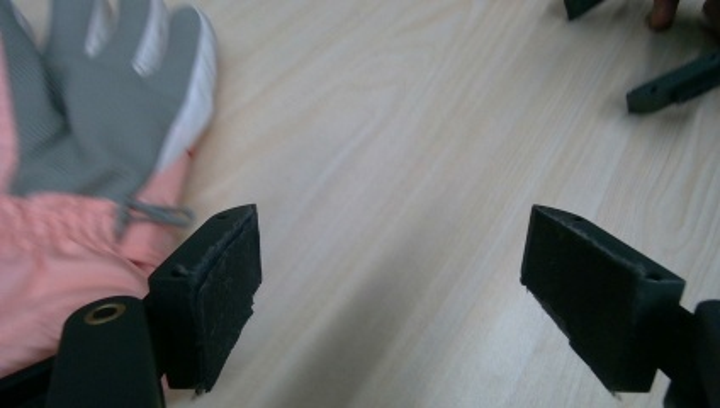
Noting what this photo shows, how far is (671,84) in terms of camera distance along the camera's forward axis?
19.8 cm

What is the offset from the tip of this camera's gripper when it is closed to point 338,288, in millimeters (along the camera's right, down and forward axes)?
(-19, 29, 47)

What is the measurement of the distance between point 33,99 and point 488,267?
202mm

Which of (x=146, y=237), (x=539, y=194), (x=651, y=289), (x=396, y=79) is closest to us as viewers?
(x=651, y=289)

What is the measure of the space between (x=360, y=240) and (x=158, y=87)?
118mm

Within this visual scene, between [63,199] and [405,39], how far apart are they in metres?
0.20

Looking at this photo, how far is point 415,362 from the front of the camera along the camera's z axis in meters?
0.15

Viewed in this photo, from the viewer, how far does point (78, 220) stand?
0.12 meters

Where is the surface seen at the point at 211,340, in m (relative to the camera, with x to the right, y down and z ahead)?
(-0.028, 0.026, 0.070)

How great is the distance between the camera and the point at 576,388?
5.89 inches

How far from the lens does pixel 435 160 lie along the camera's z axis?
19.4cm

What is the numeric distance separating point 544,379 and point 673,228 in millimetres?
109

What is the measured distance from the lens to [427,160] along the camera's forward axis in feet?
0.64

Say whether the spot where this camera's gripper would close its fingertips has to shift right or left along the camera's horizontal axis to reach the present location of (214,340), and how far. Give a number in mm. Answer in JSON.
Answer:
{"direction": "left", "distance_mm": 38}

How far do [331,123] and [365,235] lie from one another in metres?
0.07

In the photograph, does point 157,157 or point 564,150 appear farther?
point 564,150

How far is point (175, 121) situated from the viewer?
0.537ft

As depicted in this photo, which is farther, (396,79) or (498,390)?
(396,79)

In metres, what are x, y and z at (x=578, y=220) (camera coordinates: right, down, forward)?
(0.051, 0.004, 0.086)

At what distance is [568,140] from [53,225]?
0.24m

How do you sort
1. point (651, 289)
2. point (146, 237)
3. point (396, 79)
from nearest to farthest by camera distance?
1. point (651, 289)
2. point (146, 237)
3. point (396, 79)

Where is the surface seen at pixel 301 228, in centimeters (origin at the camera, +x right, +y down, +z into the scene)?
(-2.7, 1.1, 17.2)

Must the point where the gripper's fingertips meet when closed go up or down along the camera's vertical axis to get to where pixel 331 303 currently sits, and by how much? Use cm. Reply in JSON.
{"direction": "down", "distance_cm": 3.5}

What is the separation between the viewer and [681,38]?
10.06 inches

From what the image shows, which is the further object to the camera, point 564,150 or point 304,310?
point 564,150

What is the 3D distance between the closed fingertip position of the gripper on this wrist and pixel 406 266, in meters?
0.06

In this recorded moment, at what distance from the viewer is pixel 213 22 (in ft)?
0.76
